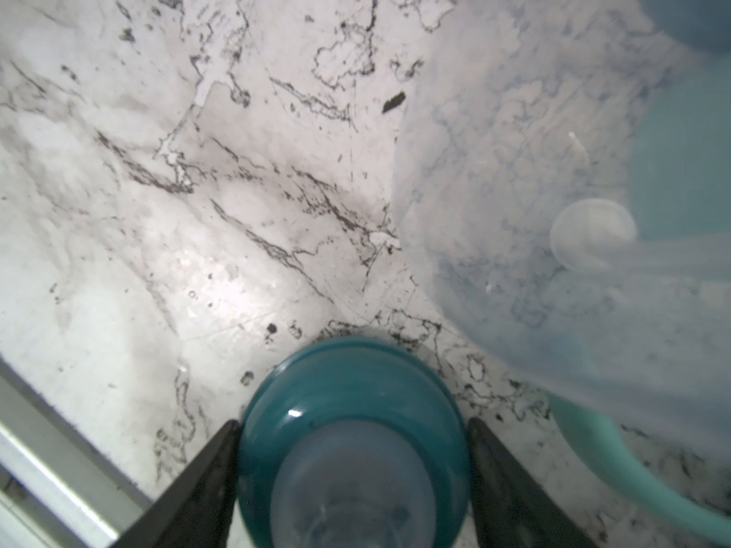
> Does the surface at <66, 103> sit beyond the 4 cm mark from the camera?
Yep
> Camera-to-surface at <200, 457> range? No need to be exact.
~8 cm
> Are the camera and the surface at <610, 46> separated by more than 20 cm?
Nope
> From this vantage point, how far off is the surface at <430, 92>? No need to be exact.
~9 cm
